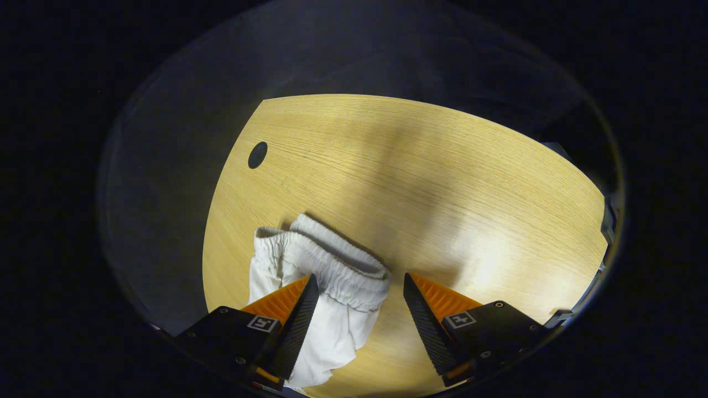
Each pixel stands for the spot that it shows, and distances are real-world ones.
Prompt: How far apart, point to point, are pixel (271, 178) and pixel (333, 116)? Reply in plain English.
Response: Around 14 cm.

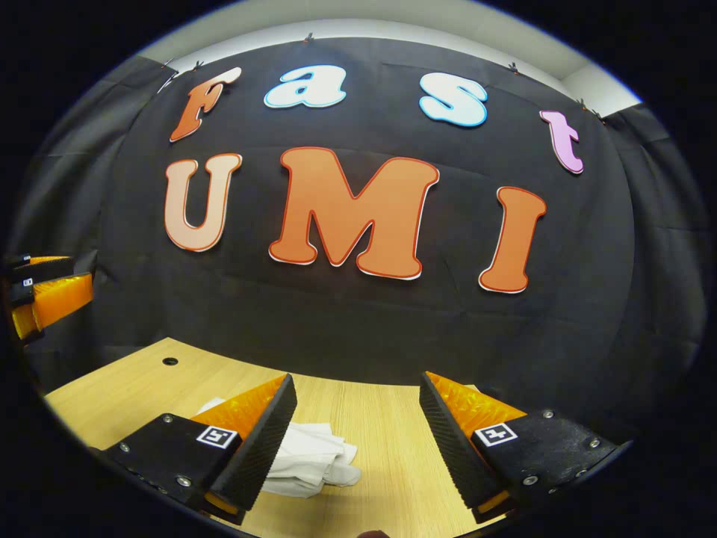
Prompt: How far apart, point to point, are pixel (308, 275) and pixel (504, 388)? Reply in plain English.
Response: Around 74 cm.

